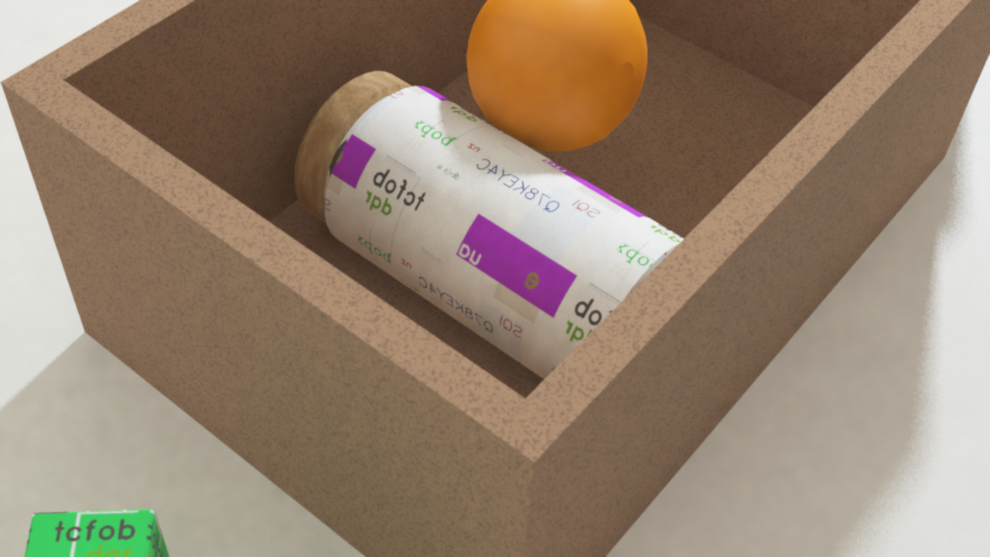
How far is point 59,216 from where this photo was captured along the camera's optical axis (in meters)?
0.405

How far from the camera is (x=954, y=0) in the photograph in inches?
16.35

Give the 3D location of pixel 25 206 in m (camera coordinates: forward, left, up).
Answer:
(0.500, 0.187, 0.029)

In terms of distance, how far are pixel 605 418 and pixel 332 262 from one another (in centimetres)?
19.0

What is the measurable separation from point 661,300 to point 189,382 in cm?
17.5

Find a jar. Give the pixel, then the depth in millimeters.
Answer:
(472,217), 420 millimeters

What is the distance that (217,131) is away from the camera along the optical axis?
44.2 centimetres

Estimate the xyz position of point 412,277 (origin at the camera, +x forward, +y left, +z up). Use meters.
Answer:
(0.441, 0.029, 0.000)

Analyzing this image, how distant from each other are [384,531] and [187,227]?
0.111 m

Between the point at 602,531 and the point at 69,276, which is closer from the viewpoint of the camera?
the point at 602,531

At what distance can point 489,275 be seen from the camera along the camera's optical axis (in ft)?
1.367

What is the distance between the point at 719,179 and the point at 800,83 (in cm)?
6.7

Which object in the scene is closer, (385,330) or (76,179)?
(385,330)

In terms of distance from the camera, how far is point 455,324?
1.533ft

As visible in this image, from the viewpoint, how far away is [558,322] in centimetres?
40.6

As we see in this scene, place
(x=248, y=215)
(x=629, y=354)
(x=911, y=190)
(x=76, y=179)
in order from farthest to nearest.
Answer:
(x=911, y=190) > (x=76, y=179) > (x=248, y=215) > (x=629, y=354)

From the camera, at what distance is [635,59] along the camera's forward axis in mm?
445

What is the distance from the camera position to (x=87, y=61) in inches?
14.86
